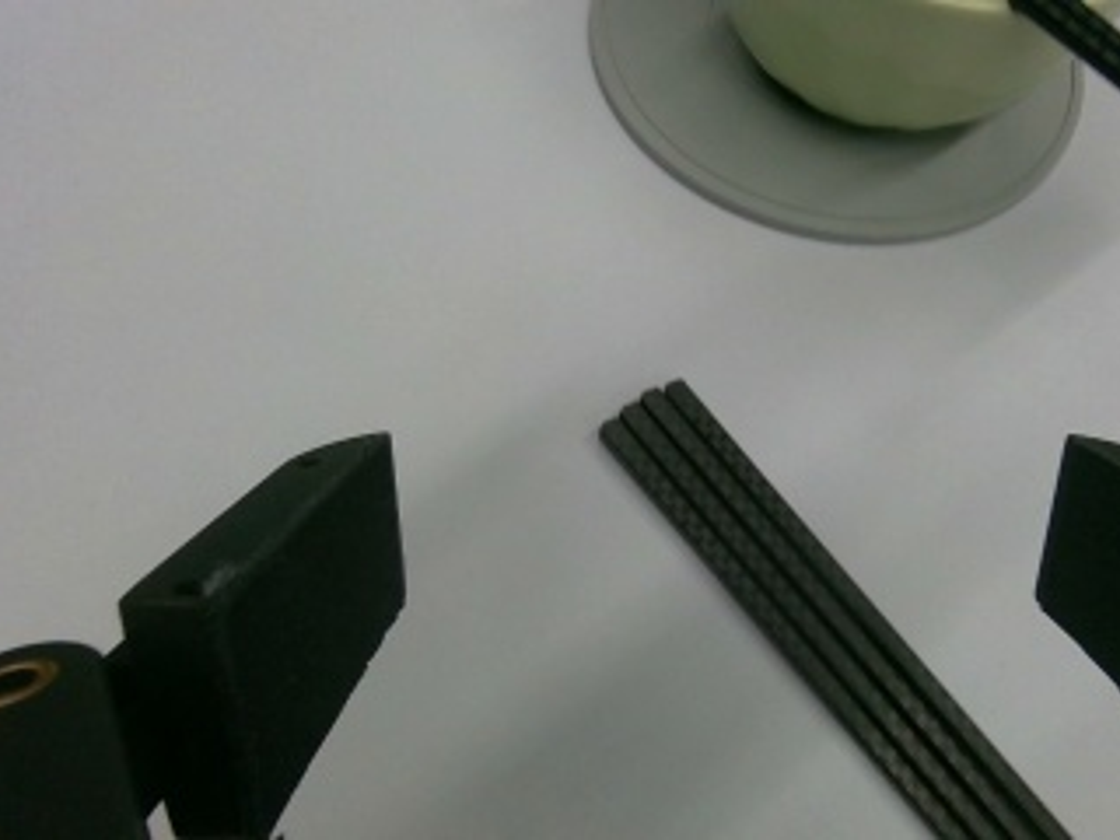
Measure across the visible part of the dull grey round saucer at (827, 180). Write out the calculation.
Actual span ≈ 13.6 cm
Edge pixels: (602, 89), (1046, 169)
Span in pixels = √((1046 - 602)² + (169 - 89)²) = 451 px
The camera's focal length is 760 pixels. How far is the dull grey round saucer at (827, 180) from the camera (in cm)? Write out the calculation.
Depth = focal length × actual span / span in pixels = 760 × 13.6 / 451 = 22.9 cm
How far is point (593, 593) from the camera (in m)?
0.178
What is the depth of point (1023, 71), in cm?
18.2
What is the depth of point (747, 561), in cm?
17.9
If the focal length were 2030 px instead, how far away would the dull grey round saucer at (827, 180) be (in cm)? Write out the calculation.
Depth = focal length × actual span / span in pixels = 2030 × 13.6 / 451 = 61.2 cm
